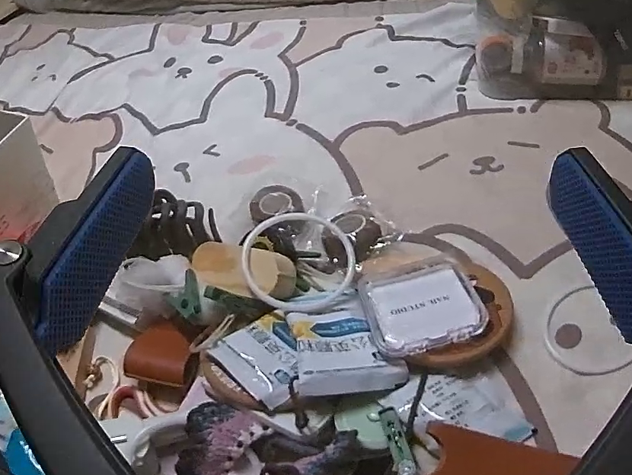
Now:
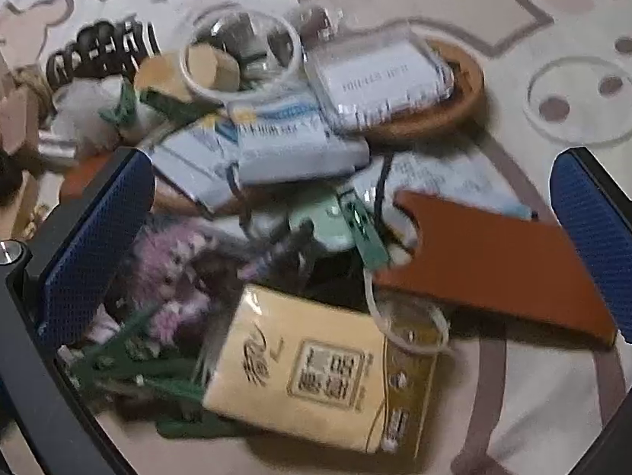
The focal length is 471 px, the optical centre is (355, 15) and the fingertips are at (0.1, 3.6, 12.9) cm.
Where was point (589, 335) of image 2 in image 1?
out of view
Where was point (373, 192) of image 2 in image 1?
[408, 407]
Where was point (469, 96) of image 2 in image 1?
[499, 331]
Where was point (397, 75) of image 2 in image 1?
[440, 304]
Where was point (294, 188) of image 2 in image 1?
[341, 395]
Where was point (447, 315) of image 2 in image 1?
out of view
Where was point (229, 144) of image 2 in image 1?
[287, 348]
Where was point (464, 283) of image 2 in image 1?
out of view
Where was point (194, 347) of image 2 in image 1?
out of view
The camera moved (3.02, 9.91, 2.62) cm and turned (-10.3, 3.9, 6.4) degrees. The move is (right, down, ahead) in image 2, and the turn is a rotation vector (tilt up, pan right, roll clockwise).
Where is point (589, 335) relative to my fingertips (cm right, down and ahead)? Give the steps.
Match in image 1: out of view, so can't triangulate
Depth by eye ≈ 13.7 cm
Right of the camera ≈ 9.3 cm
Down from the camera ≈ 12.6 cm
Offset = (right, down, depth) - fingertips = (9.3, 12.6, 13.7) - (0.1, 3.6, 12.9) = (9.2, 9.0, 0.8) cm
Is that point where the fingertips would close? no
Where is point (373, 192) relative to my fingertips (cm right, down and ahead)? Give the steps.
Match in image 1: (408, 407)
Lens distortion: too large to triangulate
Depth by eye ≈ 21.1 cm
Right of the camera ≈ 0.9 cm
Down from the camera ≈ 8.3 cm
Offset = (right, down, depth) - fingertips = (0.9, 8.3, 21.1) - (0.1, 3.6, 12.9) = (0.8, 4.7, 8.2) cm
Is that point where the fingertips would close? no
